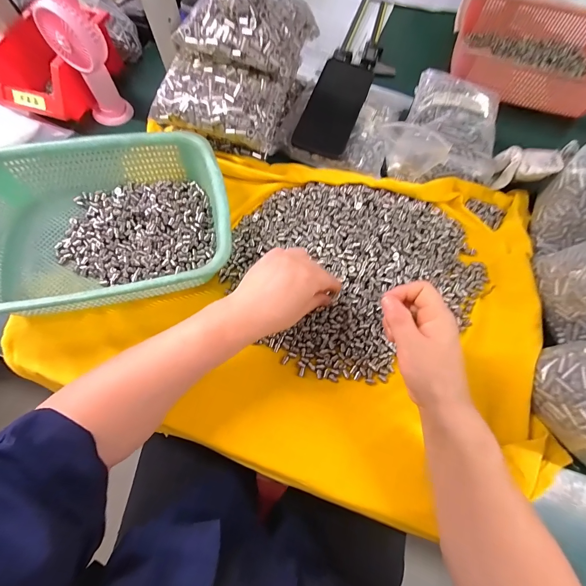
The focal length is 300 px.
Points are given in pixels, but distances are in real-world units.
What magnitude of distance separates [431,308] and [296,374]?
0.538ft

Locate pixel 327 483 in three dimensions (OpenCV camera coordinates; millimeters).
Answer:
(35, 198, 309)

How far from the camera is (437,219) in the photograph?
1.419 ft

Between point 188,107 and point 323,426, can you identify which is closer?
point 323,426

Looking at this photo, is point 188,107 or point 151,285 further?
point 188,107

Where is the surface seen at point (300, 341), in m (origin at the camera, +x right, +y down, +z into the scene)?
(0.009, 0.059, 0.357)

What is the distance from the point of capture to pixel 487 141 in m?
0.435

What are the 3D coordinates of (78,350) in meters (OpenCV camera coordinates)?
(-0.249, 0.067, 0.345)

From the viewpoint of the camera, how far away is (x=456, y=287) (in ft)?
1.287

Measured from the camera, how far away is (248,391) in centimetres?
33.0

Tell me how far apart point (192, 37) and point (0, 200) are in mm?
316

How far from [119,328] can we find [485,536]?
16.20 inches

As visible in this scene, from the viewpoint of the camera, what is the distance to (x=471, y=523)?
0.243m

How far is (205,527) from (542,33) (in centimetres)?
94.2

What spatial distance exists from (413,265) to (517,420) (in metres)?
0.203

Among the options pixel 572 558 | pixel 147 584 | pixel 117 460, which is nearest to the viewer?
pixel 147 584

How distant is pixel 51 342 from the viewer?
345mm

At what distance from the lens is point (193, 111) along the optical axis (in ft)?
1.249

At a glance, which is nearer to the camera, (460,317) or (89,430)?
(89,430)

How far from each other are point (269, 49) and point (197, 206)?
20.9cm

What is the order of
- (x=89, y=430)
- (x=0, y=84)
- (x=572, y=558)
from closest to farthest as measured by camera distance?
(x=89, y=430) → (x=572, y=558) → (x=0, y=84)

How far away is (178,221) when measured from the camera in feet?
1.298

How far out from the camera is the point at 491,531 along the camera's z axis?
0.765 ft
